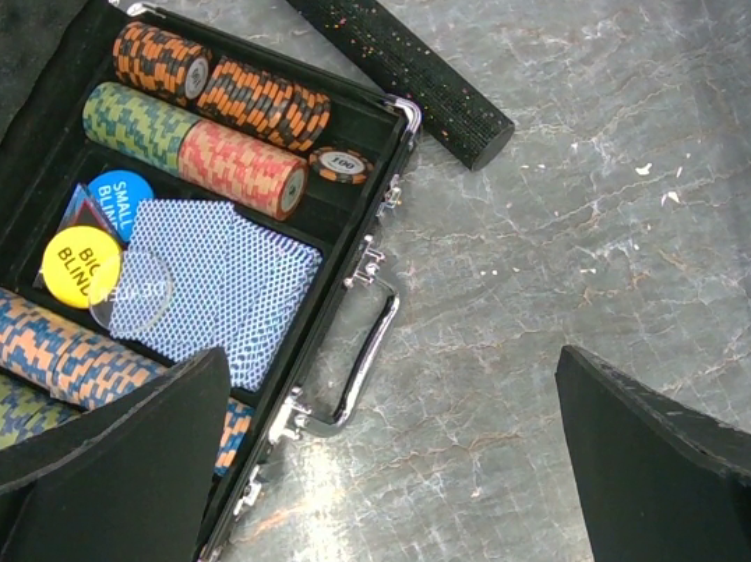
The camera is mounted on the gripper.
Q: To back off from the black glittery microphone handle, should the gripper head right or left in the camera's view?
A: left
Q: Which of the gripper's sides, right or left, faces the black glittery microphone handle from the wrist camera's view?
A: right
